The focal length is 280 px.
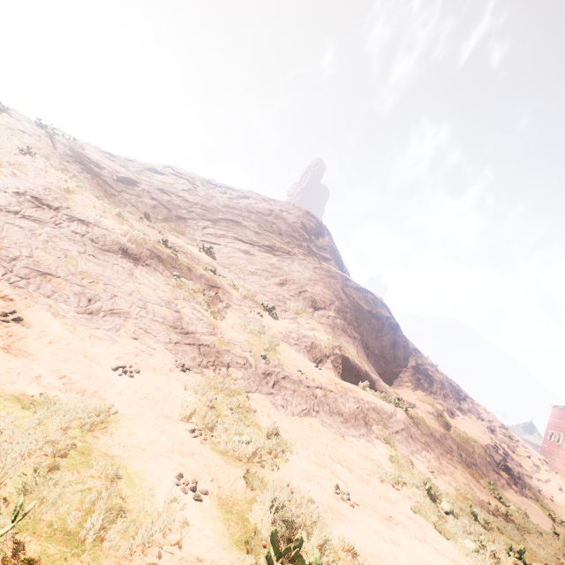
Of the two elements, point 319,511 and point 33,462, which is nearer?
point 33,462

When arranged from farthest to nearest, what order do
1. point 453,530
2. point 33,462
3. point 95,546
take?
point 453,530 → point 33,462 → point 95,546

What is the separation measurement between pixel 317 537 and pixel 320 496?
185 cm

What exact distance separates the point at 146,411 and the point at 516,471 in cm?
2428

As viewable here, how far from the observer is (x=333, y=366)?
46.6 feet

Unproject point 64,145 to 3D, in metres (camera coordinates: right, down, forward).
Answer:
(-14.90, -9.40, 19.34)

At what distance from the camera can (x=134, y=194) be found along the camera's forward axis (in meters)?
22.1

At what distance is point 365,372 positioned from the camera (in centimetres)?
1622

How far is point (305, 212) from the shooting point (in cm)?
4278

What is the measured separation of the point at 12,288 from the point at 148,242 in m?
5.88

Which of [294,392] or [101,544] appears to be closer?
[101,544]

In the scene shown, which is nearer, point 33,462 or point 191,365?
point 33,462

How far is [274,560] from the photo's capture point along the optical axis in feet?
11.3

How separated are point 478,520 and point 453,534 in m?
3.04

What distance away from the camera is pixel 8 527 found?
7.31 ft

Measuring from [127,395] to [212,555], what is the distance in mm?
3661

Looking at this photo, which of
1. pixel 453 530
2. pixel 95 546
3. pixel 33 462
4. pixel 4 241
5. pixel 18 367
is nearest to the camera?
pixel 95 546

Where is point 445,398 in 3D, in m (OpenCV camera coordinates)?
(13.61, 9.70, 23.61)

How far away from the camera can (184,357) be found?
866 cm

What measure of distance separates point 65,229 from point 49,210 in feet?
3.27

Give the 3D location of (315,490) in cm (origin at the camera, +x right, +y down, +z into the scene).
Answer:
(69, 432, 588)

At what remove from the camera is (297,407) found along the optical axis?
9594 mm

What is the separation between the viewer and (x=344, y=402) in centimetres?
1129
